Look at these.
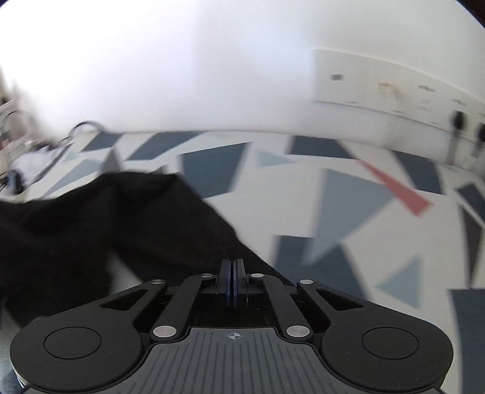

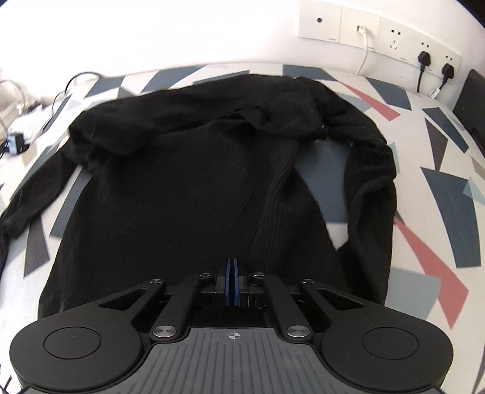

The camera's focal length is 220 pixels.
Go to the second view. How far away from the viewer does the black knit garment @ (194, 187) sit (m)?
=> 0.21
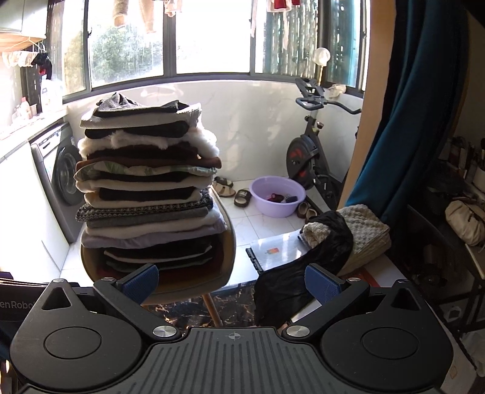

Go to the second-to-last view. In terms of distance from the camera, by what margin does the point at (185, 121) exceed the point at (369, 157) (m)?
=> 0.06
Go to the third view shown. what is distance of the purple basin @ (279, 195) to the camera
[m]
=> 1.98
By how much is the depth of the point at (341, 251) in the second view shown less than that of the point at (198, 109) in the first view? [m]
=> 0.23
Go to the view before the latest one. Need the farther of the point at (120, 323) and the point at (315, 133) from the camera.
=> point at (315, 133)
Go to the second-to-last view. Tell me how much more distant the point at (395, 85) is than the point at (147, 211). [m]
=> 0.15
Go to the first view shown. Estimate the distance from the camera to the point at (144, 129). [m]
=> 0.46
